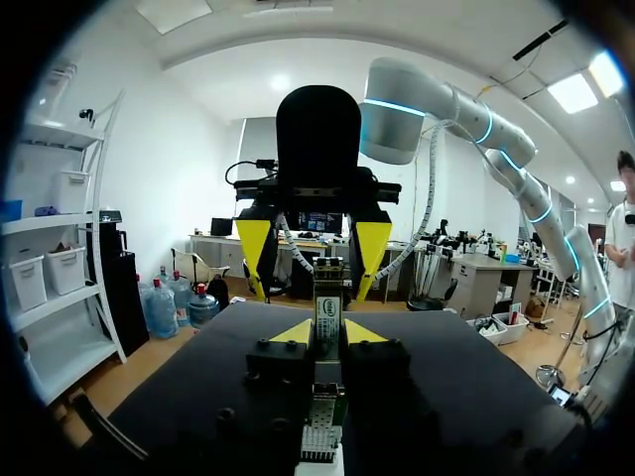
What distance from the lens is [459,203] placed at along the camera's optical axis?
2600 mm

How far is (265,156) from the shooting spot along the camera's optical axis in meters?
2.814

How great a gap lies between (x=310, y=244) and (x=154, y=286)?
1620 millimetres

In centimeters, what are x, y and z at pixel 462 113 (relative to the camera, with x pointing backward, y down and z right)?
(-24.1, -21.3, 22.3)

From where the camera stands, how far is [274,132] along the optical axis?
2.771 meters

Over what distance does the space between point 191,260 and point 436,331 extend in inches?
75.76

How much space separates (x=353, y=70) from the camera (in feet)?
5.084

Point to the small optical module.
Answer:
[326, 309]

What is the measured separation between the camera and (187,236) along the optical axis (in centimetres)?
223.4

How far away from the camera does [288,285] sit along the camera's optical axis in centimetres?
282.9

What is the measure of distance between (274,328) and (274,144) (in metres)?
2.948

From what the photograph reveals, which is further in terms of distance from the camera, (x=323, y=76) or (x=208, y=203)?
(x=208, y=203)

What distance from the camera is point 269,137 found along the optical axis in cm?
278.1

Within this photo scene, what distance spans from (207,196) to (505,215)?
4.310 meters

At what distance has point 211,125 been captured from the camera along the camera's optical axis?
2.323 meters

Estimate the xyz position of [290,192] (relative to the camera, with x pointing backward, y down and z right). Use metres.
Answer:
(-0.169, -0.041, -0.031)

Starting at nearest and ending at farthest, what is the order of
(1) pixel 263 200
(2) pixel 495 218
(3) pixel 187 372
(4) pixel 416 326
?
(1) pixel 263 200, (3) pixel 187 372, (4) pixel 416 326, (2) pixel 495 218

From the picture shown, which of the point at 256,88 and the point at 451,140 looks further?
the point at 451,140
